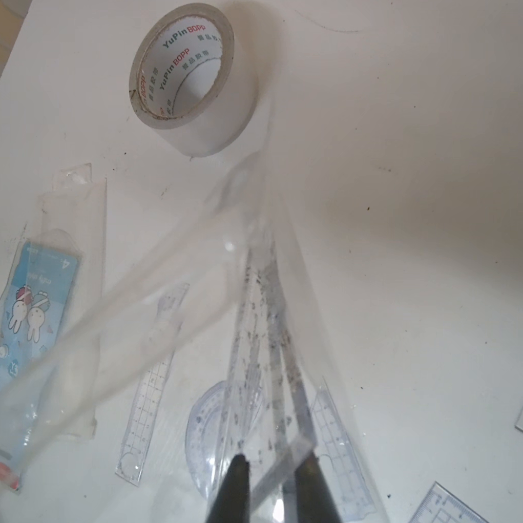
how far from the tape roll are the gripper tips right now
In inches, please.
12.6 inches

From where this photo was taken, how far away is the ruler near (x=141, y=423) in inches?
11.4 inches

right of the claw: the ruler near (x=141, y=423)?
No

